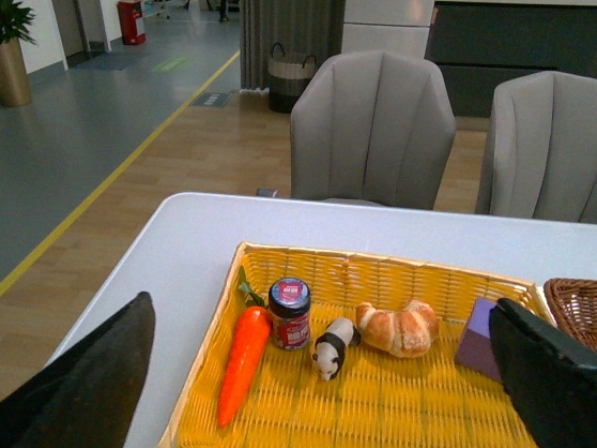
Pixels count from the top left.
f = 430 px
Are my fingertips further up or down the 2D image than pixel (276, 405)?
Up.
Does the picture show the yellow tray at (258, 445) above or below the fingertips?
Below.
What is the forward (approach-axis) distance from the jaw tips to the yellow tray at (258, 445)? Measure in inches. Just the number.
6.6
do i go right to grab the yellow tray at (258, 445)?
Nope.
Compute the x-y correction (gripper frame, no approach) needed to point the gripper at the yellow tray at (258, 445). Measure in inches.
left by 1.1 and down by 12.6
